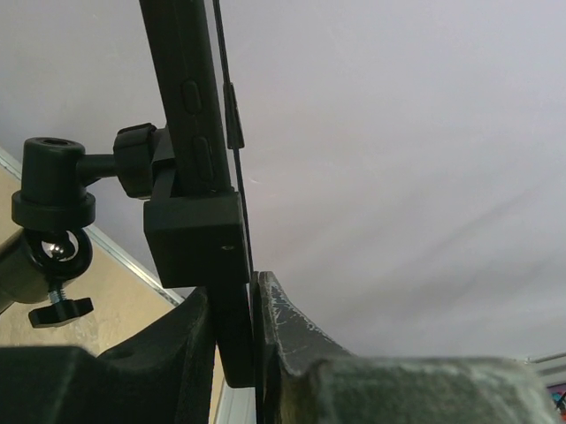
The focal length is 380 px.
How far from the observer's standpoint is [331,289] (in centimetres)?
50.3

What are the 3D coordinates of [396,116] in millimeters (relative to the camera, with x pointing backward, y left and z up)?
(-359, -105, 89)

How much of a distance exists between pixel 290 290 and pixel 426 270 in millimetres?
173

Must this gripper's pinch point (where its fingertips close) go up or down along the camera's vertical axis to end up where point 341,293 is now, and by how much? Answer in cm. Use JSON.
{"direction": "down", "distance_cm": 8.1}

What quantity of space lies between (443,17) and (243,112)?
18.6cm

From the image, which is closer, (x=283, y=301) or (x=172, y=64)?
(x=172, y=64)

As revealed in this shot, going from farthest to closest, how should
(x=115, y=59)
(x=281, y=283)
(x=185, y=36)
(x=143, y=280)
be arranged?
1. (x=281, y=283)
2. (x=143, y=280)
3. (x=115, y=59)
4. (x=185, y=36)

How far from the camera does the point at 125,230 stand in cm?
45.5

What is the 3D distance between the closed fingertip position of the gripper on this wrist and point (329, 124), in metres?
0.255

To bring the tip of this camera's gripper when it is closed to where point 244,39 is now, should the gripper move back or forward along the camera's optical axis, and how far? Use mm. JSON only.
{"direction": "forward", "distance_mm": 181}

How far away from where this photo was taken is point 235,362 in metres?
0.124

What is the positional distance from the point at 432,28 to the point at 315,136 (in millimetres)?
133

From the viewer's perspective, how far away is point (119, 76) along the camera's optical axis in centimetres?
35.6

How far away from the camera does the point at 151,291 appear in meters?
0.448

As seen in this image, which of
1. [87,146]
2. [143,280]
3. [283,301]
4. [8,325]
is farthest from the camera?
[143,280]

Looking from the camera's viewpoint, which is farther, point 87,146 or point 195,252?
point 87,146

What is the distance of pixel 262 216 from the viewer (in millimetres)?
441

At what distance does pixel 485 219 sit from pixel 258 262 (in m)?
0.264

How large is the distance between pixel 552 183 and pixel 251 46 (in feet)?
1.050

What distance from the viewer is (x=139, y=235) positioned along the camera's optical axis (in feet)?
1.502

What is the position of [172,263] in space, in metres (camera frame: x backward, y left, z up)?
(-0.098, 0.029, -0.014)

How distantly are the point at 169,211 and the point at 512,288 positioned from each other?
49.7cm

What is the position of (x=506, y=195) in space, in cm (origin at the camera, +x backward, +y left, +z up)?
(-39.9, -22.8, 1.7)

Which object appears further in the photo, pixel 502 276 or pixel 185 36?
pixel 502 276

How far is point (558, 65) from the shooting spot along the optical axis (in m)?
0.322

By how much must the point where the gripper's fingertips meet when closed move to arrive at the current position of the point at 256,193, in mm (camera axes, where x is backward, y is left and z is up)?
(-276, 15, 48)

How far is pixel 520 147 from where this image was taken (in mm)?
367
